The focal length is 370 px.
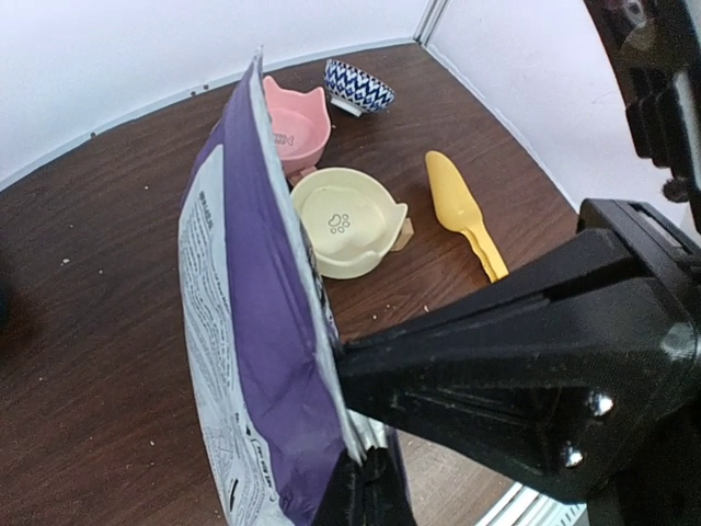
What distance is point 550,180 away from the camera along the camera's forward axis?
2.001ft

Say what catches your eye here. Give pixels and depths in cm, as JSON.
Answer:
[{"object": "bag", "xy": [257, 329], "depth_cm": 10.8}, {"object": "pink bowl", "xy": [296, 125], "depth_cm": 46.9}, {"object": "blue patterned bowl", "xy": [359, 86], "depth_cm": 45.6}]

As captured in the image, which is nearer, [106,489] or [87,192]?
[106,489]

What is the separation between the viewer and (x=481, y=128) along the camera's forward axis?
0.61 m

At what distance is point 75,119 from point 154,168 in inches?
6.69

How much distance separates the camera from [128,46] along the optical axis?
14.44 inches

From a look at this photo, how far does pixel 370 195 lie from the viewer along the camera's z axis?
43.6 cm

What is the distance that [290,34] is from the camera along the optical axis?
0.53 meters

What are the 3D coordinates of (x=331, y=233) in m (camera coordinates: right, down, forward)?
(-0.032, -0.046, 0.417)

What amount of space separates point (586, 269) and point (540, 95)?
0.69 m

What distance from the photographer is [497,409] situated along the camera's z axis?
0.09 metres

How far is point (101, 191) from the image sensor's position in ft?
1.27

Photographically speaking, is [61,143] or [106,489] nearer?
[106,489]

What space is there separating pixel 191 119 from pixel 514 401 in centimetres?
53.6

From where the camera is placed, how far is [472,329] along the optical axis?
76 mm

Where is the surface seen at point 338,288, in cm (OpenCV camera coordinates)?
(-2.4, 1.7, 42.1)

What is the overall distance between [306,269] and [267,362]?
3.4 centimetres
